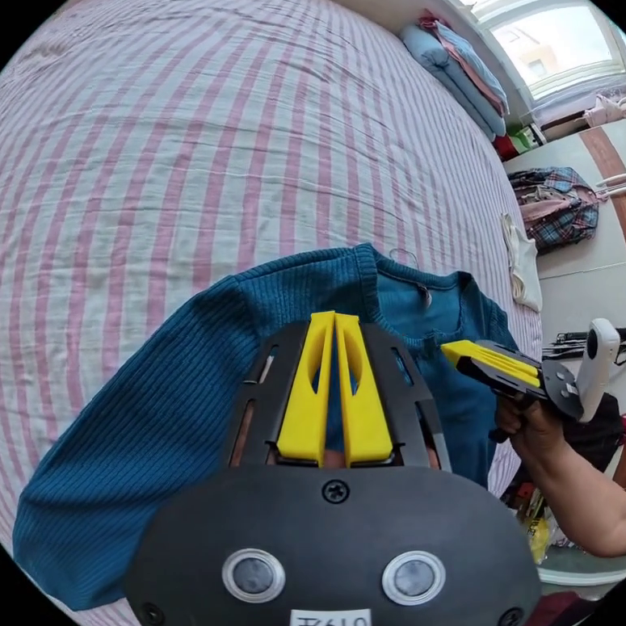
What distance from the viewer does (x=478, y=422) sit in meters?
0.403

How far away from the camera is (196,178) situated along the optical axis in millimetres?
218

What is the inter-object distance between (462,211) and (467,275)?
0.208 meters

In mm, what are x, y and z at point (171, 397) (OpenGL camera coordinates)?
(-129, -75, -176)

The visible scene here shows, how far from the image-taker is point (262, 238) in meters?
0.247

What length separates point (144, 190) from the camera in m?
0.190

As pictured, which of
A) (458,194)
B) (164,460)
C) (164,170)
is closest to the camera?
(164,460)

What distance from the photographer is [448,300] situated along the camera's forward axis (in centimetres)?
38.1

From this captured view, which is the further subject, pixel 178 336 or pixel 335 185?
pixel 335 185

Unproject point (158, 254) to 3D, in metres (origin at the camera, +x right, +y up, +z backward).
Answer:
(-0.157, 0.059, -0.198)

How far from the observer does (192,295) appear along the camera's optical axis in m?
0.211

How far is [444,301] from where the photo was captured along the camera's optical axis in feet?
1.225

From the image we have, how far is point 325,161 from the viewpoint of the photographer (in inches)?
11.49

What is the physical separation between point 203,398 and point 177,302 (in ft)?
0.312

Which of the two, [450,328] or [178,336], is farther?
[450,328]

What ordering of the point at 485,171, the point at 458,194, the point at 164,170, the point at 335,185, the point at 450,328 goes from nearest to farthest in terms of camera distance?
the point at 164,170 → the point at 335,185 → the point at 450,328 → the point at 458,194 → the point at 485,171

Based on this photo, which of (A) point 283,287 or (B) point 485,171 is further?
(B) point 485,171

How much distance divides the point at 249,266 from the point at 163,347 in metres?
0.119

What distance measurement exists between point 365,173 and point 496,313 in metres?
0.463

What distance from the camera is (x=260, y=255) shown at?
24.4 cm

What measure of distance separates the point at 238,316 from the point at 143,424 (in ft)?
0.457

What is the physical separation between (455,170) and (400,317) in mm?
550

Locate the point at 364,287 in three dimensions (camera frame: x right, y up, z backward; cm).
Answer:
(6.2, 3.0, -26.8)
